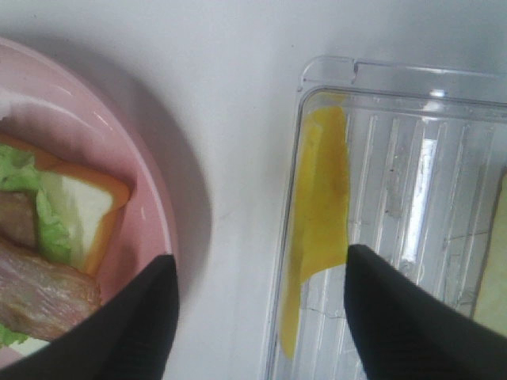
**Question:** I'm aiming for the pink plate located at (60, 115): left or right from here?
**Answer:** Left

**Question:** tcp to the pink plate along the approach axis, how far
**Answer:** 3.8 inches

**Question:** Operator here: in the gripper camera, should I jog up or down to aim at the pink plate?
**Answer:** Up

